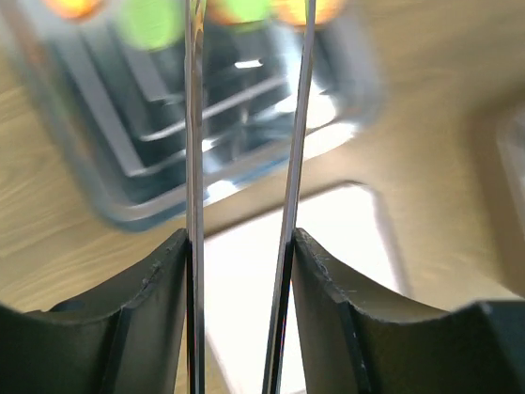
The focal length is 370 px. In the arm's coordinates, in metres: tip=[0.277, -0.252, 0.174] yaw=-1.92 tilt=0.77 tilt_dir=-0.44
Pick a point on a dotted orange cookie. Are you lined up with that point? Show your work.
Dotted orange cookie: pixel (288, 2)
Going straight down, the gripper lands at: (226, 193)
Gap right in the picture ~ 0.052 m
Gap up in the picture ~ 0.151 m
Picture right, in the arm's axes = (cos(yaw), sin(yaw)) = (cos(-1.92), sin(-1.92)) = (-0.342, -0.940)
Picture up, in the arm's axes = (-sin(yaw), cos(yaw)) = (0.940, -0.342)
Move = gap right * picture right + gap up * picture up = 0.052 * (-0.342, -0.940) + 0.151 * (0.940, -0.342) = (0.124, -0.101) m
Goal = tip + move = (0.277, -0.252) + (0.124, -0.101) = (0.401, -0.353) m
Length of the move = sqrt(0.124**2 + (-0.101)**2) = 0.160 m
Lined up (within 0.02 m)? 0.160 >= 0.02, so no
